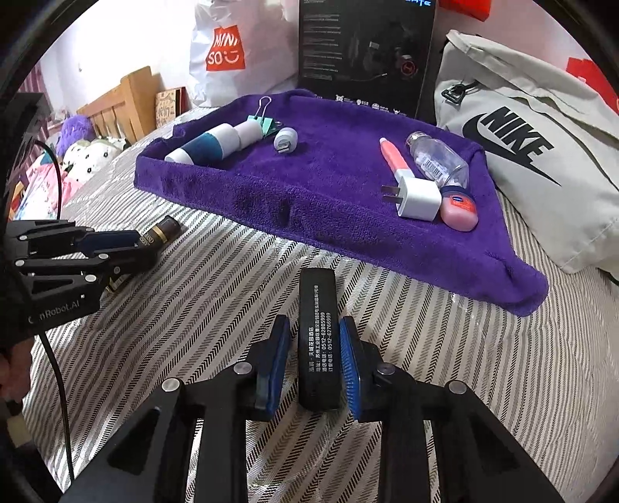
How far away does the surface at 446,275 sit from the point where this was shot, in inches? Number only. Answer: 4.9
Which lies at a shorter distance from the camera: the surface at 313,168 or the surface at 406,301? Answer: surface at 406,301
What's the depth of the surface at 142,192 in this frame, in inches? Number only. Answer: 7.9
Tell me the distance between the surface at 445,202 and the surface at 446,275. In inches, please. Number only. Answer: 2.8
Tell me the distance from the camera to the surface at 468,91. In inches, please. Number only. Answer: 8.0
